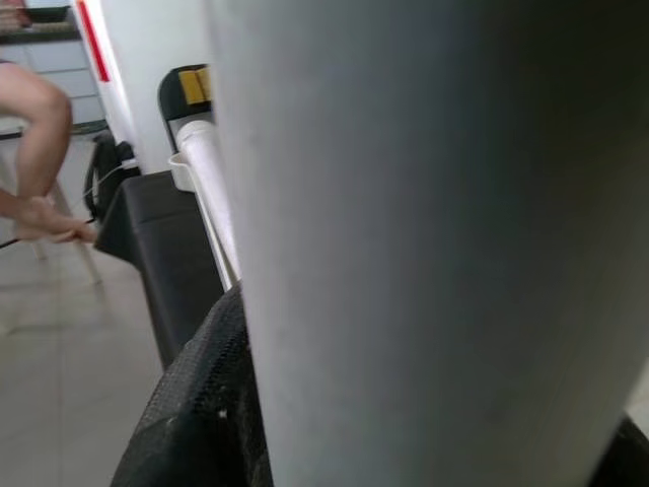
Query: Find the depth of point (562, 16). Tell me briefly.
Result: Depth: 40 millimeters.
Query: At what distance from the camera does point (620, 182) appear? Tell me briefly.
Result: Approximately 47 millimeters.
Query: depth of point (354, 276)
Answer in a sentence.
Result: It's roughly 51 millimeters from the lens.
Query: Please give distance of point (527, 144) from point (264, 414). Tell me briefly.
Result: About 50 millimeters.
